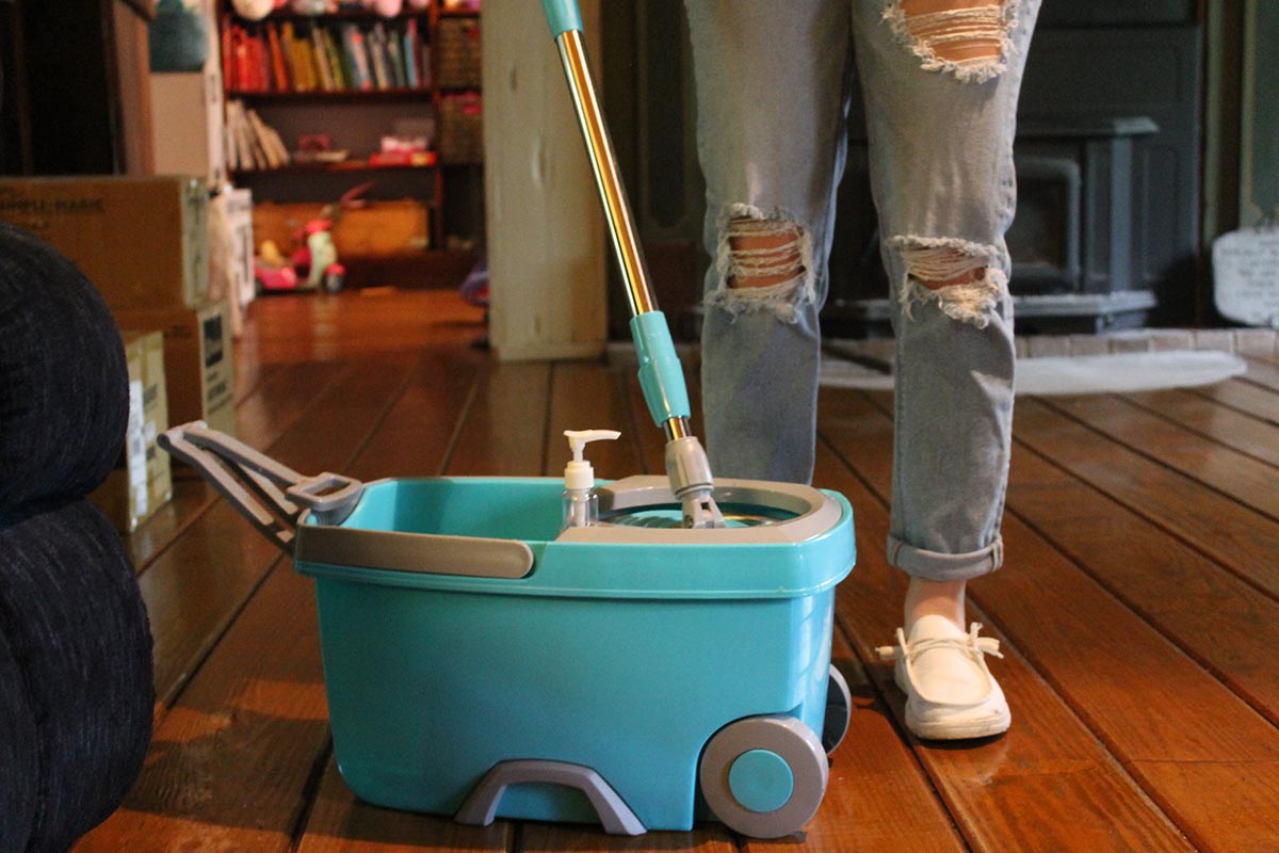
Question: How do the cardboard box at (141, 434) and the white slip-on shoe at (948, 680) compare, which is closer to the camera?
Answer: white slip-on shoe

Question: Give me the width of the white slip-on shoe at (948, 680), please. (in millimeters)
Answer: 102

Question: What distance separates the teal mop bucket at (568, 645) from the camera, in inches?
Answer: 69.5

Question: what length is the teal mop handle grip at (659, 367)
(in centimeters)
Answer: 9.3

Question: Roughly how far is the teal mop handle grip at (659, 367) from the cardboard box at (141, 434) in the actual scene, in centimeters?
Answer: 120.7

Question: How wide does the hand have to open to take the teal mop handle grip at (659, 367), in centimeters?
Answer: 3.3

